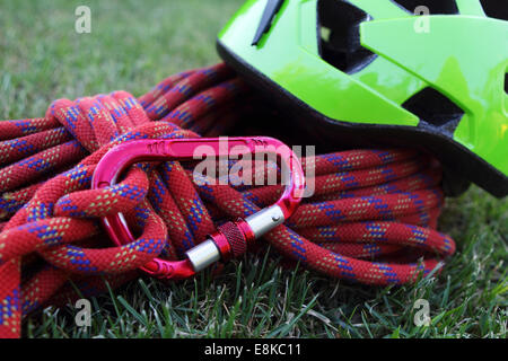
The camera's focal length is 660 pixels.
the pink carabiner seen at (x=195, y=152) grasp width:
0.060 meters
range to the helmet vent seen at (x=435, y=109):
0.372 meters
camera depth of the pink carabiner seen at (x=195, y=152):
0.314 meters
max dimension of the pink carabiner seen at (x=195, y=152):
0.099 meters
